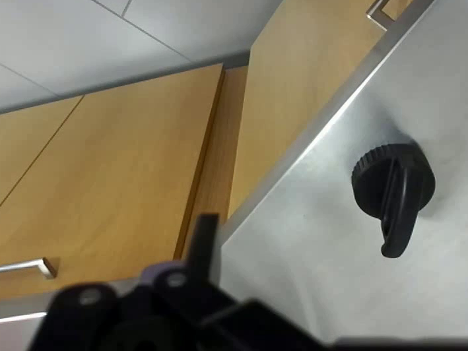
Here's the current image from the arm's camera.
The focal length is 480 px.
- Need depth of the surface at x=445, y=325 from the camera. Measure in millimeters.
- Its depth is about 537 millimeters.
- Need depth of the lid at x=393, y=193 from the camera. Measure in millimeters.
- Its depth is about 393 millimeters.
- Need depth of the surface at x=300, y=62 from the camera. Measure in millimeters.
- Its depth is about 686 millimeters.
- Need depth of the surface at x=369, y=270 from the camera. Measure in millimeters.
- Its depth is about 498 millimeters.
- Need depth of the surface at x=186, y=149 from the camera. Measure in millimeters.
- Its depth is about 852 millimeters.
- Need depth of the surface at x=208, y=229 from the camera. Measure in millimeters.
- Its depth is about 143 millimeters.
